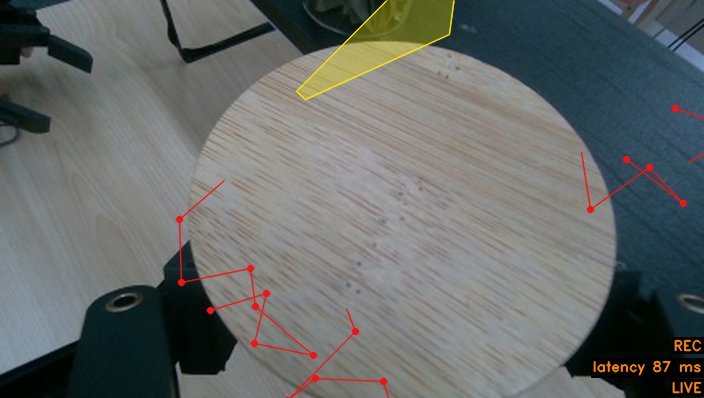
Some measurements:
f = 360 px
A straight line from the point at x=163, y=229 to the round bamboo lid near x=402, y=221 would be 363 mm long.
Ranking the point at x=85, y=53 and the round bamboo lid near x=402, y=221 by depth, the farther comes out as the point at x=85, y=53.
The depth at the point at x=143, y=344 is 60 mm.
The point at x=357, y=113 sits 69 mm from the camera.
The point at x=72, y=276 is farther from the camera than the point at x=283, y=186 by 269 mm.
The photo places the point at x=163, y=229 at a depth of 364 mm.
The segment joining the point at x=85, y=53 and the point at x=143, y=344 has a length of 442 mm.
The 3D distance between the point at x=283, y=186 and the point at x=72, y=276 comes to 373 mm.
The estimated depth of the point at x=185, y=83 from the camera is 449 mm.
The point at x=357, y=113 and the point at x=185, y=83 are 452 mm apart.
